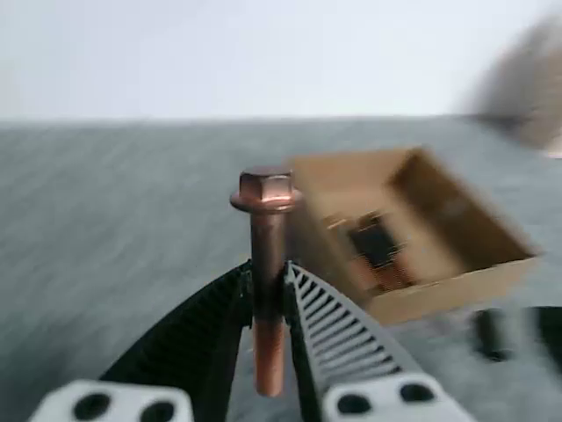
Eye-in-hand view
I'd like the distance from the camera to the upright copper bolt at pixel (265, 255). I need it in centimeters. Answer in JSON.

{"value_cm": 11.6}

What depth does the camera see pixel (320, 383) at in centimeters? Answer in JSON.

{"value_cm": 7.9}

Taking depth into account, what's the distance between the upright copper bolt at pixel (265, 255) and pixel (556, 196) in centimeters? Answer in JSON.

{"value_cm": 49.7}

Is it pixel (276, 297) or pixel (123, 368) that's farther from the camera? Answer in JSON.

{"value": "pixel (276, 297)"}

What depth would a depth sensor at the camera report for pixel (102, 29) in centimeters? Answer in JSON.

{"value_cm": 39.1}

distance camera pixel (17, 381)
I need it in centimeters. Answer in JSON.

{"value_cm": 22.6}

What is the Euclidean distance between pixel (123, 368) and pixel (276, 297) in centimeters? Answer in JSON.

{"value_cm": 5.2}

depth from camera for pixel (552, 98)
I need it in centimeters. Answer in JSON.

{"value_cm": 52.7}

